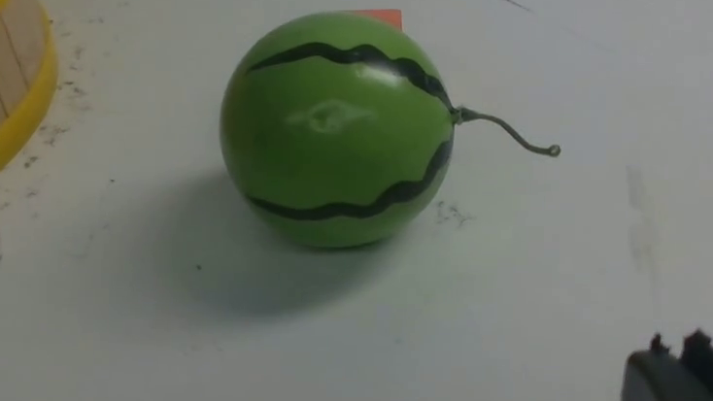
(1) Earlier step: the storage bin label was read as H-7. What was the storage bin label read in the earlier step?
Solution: H-7
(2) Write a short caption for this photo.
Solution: A round, green watermelon-like object with dark wavy stripes and a curved stem sits on a pale surface.
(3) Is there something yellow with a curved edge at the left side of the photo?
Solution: Yes, there is.
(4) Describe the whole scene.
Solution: A round green object that looks like a small watermelon, with dark wavy stripes and a thin stem pointing right, rests on a pale, scuffed surface. Part of a curved yellow-rimmed item shows at the upper left, and a bit of something orange-red peeks out from behind the green object. A dark, blurry shape is at the lower right corner.
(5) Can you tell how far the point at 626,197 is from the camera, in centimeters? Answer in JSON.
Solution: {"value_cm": 31.5}
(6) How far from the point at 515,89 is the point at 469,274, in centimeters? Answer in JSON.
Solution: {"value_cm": 10.8}
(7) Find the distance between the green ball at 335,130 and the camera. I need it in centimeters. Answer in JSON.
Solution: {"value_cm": 25.4}
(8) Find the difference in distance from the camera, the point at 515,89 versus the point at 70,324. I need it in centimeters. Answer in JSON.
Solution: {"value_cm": 8.3}
